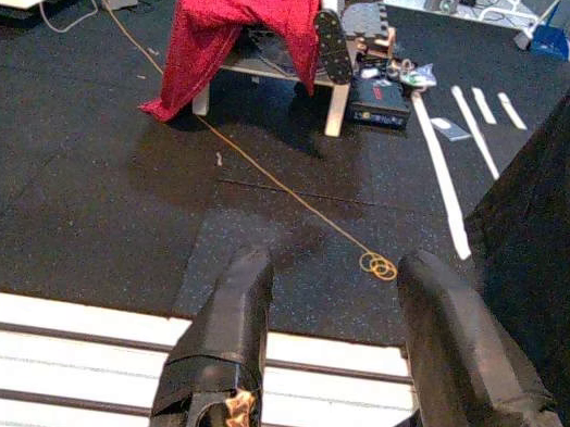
Input: Compared with the surface at (372, 248), is the surface at (271, 152) closer to the camera? Return a boolean.
Output: False
Input: Need to know the nearer one: the surface at (335, 315) or the surface at (453, 280).
Output: The surface at (453, 280)
Input: At what distance from the camera does the surface at (393, 190) appear, in cm?
Output: 125.5 centimeters
Input: The surface at (453, 280) is how far from the surface at (372, 248), in cm?
Output: 100.4 centimeters
Input: Report the depth value at the surface at (217, 211). Give it in cm.
Output: 110.3 centimeters
Input: Depth estimate for the surface at (51, 164), please. Give it in cm.
Output: 116.1 centimeters
